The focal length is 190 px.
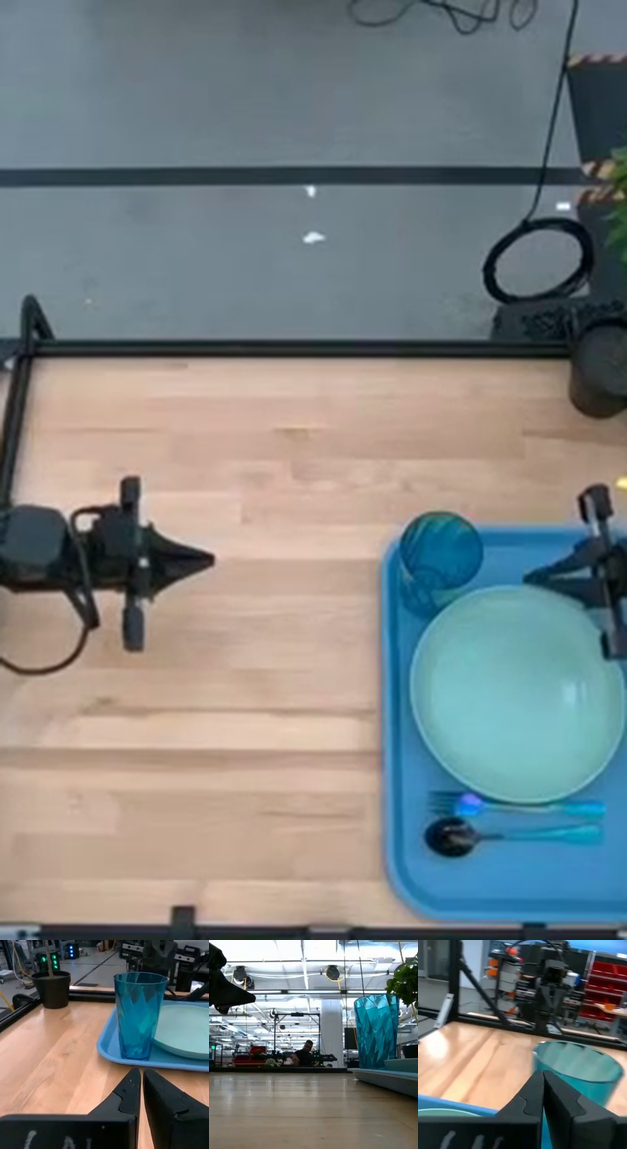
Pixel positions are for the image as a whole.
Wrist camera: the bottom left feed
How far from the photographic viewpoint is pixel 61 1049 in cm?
43.1

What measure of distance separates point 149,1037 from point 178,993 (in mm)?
476

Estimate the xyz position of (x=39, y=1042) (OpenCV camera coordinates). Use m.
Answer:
(-0.152, -0.005, 0.456)

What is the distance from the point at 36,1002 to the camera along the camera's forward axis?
25.41 inches

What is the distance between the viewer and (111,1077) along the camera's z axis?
34.2 cm

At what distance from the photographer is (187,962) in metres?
0.431

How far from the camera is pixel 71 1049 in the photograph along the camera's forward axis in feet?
1.402

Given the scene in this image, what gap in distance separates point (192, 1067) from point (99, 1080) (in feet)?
0.548

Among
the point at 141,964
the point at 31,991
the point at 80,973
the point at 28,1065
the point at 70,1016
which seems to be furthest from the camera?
the point at 80,973

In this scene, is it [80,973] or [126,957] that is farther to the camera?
[80,973]

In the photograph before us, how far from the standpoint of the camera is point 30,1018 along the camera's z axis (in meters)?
0.572

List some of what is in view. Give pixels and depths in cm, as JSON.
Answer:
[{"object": "cup", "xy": [135, 1015], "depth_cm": 31.4}]

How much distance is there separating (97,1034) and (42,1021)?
7.17 inches

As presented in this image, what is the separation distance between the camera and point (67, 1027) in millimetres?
520

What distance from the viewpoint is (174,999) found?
0.620 m

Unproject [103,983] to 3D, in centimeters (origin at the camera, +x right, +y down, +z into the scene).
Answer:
(-1.0, -117.0, 365.4)

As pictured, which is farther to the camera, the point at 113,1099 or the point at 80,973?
the point at 80,973

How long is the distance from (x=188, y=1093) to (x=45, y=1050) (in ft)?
1.000
